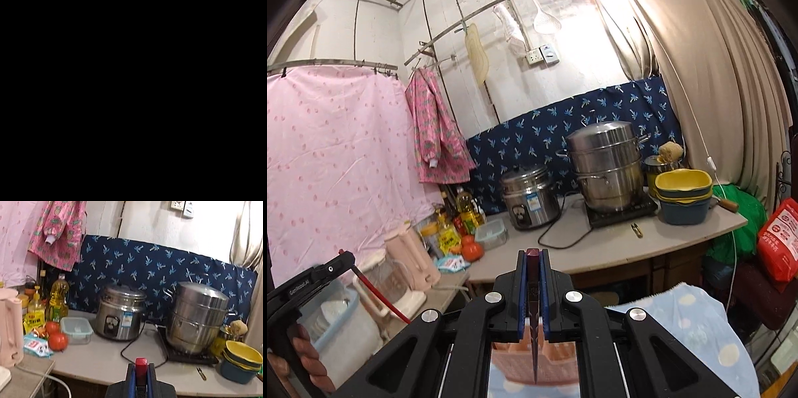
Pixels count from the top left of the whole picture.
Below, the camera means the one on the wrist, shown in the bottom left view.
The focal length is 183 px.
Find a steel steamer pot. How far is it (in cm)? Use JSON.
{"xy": [196, 321], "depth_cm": 79.3}
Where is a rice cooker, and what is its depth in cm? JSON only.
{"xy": [119, 315], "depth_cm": 86.1}
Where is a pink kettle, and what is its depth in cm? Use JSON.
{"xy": [6, 324], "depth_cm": 43.9}
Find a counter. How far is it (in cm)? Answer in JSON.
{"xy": [93, 356], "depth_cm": 75.2}
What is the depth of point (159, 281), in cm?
109.9
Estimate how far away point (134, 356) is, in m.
0.827
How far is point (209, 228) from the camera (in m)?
1.091
